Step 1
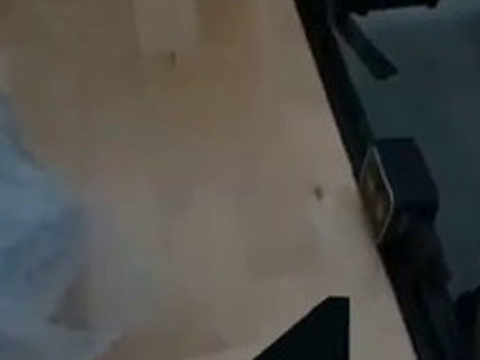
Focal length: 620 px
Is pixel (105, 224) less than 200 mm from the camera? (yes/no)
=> no
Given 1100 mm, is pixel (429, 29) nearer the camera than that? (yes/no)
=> no
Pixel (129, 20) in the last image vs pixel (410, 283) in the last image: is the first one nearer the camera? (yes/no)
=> no
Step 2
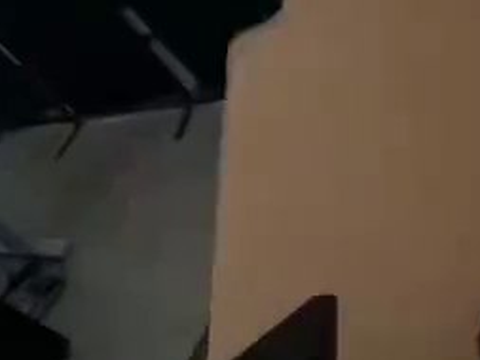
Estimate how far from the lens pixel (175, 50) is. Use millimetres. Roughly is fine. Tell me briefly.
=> I'd estimate 2273 mm.
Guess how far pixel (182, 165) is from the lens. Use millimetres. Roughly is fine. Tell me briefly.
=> Roughly 2287 mm.
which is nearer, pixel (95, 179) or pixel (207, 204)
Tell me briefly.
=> That's pixel (207, 204).
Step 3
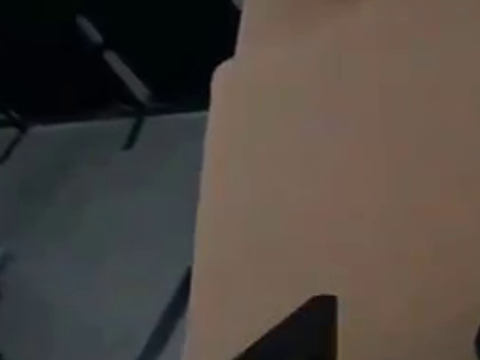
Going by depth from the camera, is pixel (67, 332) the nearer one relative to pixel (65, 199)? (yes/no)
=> yes
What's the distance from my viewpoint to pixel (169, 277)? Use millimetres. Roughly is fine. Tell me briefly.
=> It's about 1804 mm away.
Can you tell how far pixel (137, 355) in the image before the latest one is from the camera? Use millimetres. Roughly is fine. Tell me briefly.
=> Roughly 1782 mm.
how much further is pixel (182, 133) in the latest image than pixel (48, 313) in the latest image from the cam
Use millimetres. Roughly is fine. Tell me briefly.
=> Pixel (182, 133) in the latest image is 314 mm farther back.
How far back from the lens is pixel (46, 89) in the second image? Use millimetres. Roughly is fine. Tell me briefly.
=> I'd estimate 2853 mm.
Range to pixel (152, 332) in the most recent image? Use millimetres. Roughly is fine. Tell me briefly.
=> That's 1686 mm.
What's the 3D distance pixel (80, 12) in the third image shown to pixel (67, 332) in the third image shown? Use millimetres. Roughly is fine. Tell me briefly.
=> They're about 1038 mm apart.
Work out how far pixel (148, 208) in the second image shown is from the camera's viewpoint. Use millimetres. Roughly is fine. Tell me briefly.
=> That's 2242 mm.
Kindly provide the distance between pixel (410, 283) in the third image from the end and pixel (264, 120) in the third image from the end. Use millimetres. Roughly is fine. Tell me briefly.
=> Straight line: 151 mm.
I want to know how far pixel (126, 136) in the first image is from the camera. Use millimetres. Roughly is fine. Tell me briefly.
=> Depth: 416 mm.
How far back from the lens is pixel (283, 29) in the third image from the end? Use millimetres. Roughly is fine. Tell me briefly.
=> The camera is 470 mm from pixel (283, 29) in the third image from the end.
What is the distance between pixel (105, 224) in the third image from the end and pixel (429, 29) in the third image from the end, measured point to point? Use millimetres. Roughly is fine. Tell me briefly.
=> About 1349 mm.
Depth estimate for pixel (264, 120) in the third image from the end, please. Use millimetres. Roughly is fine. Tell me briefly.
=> 417 mm or so.
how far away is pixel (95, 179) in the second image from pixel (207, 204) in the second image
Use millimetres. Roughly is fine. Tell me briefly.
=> Roughly 721 mm in a straight line.
